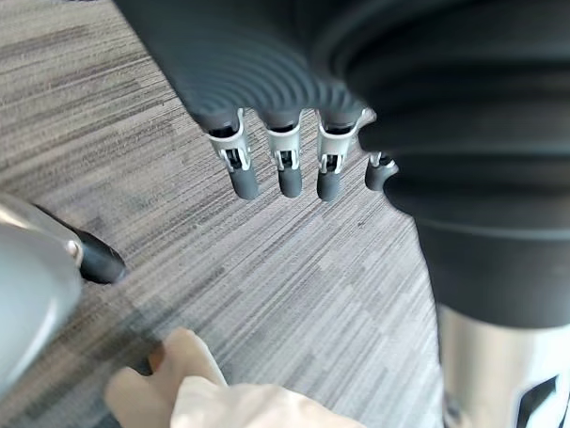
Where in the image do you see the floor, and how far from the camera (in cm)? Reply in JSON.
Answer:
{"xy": [302, 275], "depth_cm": 69.3}

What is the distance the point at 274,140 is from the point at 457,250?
10.6cm

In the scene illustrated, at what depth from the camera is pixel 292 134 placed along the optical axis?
0.462 ft

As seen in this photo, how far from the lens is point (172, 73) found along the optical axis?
81 millimetres

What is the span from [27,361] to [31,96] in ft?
1.48

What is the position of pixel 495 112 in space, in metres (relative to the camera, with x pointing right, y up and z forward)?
(0.035, 0.017, 0.046)

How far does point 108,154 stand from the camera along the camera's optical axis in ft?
1.73

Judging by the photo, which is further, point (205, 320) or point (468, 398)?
point (205, 320)

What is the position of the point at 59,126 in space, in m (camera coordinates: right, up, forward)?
(-0.370, 0.143, 0.498)

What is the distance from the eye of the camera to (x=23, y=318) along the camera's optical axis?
0.20m

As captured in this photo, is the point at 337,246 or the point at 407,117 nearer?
the point at 407,117

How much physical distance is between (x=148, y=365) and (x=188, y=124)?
1.513ft

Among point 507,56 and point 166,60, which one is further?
point 166,60

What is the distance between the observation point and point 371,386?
0.75 metres

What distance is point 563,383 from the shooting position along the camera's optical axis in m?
0.06

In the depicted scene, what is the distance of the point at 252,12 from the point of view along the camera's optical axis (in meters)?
0.06

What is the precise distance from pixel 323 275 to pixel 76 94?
0.62 metres

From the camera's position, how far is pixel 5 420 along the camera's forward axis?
0.41 m
